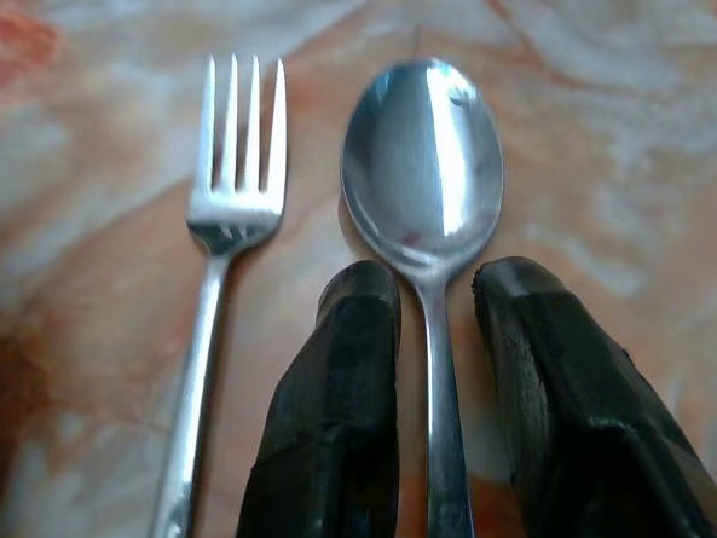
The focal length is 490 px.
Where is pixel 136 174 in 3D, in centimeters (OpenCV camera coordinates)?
(-5.8, -2.5, 12.9)

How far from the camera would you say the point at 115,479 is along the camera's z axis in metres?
0.09

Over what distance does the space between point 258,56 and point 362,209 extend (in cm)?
6.8

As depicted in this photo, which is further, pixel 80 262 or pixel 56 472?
pixel 80 262

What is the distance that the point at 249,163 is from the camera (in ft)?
0.41

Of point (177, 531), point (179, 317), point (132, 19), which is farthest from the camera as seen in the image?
point (132, 19)

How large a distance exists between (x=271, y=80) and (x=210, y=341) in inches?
3.29

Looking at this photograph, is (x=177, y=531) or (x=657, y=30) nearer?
(x=177, y=531)

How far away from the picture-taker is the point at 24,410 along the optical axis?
0.10 metres

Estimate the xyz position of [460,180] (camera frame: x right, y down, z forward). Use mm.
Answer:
(25, -22, 122)

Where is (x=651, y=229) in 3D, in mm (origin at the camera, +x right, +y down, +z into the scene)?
(78, -11, 128)

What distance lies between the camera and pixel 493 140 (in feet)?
0.43

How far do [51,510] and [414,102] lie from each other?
0.12 meters

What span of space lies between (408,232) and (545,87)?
3.02 inches

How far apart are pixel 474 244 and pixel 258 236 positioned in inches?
2.04

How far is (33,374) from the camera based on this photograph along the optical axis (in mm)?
104

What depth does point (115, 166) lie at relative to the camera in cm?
13.0

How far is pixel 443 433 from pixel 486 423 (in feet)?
0.03

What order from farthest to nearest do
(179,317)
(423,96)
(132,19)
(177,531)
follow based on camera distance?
(132,19) > (423,96) > (179,317) > (177,531)

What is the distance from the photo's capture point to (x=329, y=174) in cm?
12.9

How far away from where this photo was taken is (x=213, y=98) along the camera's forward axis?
140 millimetres

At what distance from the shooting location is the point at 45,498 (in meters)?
0.09

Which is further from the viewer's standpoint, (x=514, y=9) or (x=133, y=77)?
(x=514, y=9)
